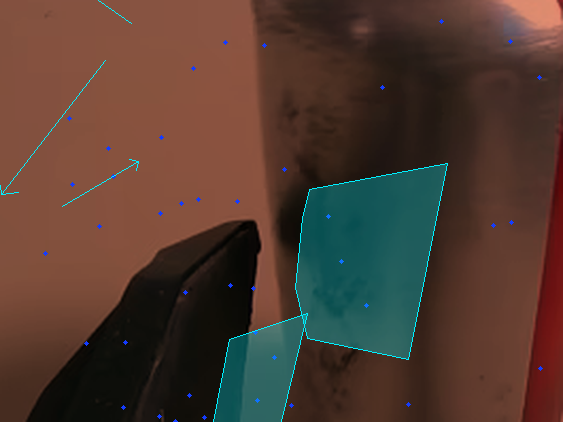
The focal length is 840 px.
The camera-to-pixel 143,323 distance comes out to 3.8in.
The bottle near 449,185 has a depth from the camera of 4.1in.
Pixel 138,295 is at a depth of 4.0in.
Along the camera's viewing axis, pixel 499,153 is 4.0in out.
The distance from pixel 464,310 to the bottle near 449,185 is 0.9in.
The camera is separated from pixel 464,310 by 4.6in.
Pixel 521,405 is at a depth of 5.2in.
